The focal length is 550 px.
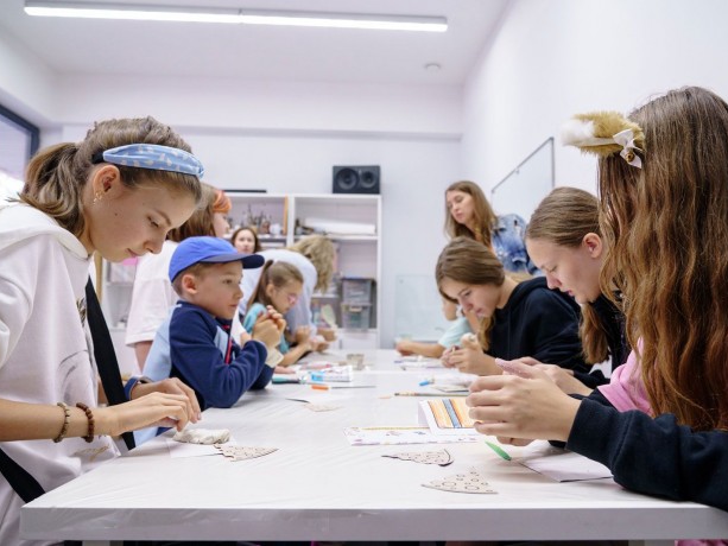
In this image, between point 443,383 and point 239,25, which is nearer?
point 443,383

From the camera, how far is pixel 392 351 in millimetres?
3689

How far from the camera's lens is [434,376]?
2.08 meters

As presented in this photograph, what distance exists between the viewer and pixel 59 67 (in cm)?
506

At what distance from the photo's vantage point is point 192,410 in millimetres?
1074

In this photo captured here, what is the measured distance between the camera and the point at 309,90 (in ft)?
17.2

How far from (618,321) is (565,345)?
328 mm

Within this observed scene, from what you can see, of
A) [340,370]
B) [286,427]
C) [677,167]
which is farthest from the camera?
[340,370]

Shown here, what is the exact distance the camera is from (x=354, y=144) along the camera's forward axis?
542 centimetres

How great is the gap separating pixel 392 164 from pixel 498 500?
4.94 metres

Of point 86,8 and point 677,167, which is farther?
point 86,8

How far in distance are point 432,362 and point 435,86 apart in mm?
3370

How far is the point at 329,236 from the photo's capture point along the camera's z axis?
5083 mm

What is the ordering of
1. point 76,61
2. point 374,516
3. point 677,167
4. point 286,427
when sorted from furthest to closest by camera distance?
point 76,61, point 286,427, point 677,167, point 374,516

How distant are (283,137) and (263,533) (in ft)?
16.6

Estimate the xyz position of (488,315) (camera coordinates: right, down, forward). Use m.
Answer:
(0.49, 0.16, 2.13)

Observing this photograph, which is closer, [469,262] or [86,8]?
[469,262]

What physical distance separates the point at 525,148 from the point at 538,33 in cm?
67

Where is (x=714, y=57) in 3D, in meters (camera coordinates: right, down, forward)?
(1.02, -0.62, 1.55)

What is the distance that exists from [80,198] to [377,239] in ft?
13.7

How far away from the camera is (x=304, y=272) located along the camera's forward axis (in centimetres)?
318

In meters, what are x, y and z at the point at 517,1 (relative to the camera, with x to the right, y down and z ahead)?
(1.01, -1.80, 3.59)

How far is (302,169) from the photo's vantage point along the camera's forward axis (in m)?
5.37
